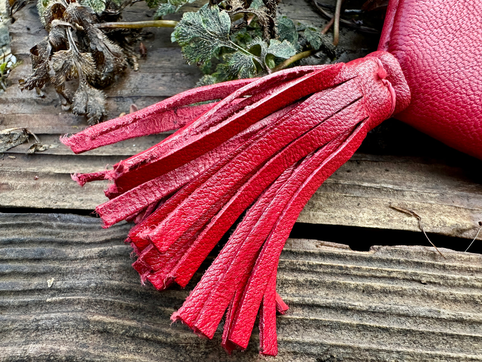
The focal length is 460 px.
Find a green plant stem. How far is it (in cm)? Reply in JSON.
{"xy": [138, 24], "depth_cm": 18.2}
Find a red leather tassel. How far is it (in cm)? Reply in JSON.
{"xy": [240, 178], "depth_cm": 13.2}
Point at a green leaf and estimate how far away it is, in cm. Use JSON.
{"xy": [203, 33], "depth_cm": 16.3}
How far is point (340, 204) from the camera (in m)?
0.158
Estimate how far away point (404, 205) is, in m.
0.158
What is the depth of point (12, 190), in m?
0.163
